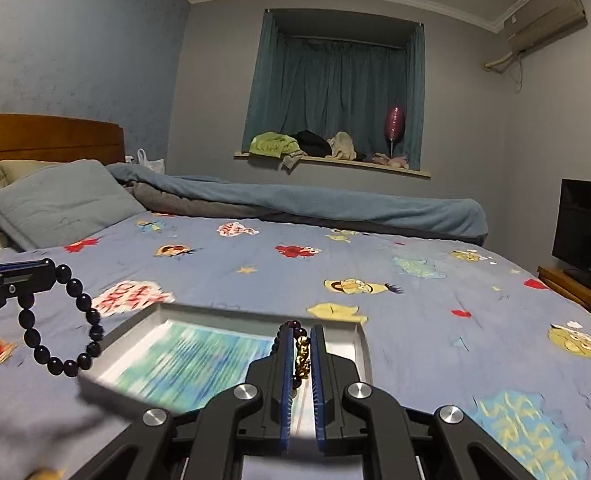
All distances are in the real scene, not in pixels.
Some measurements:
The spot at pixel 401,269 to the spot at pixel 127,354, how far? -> roughly 62.9 cm
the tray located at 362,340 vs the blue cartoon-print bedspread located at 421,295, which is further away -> Farther: the blue cartoon-print bedspread
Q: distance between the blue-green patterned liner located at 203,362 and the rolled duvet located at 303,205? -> Straight line: 97.3 cm.
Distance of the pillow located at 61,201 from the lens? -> Approximately 80.4 cm.
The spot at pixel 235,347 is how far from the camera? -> 35.1 cm or so.
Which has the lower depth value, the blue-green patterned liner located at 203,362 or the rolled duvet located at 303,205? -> The nearer one is the blue-green patterned liner.
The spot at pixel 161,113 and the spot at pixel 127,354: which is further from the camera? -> I'd go with the spot at pixel 161,113.
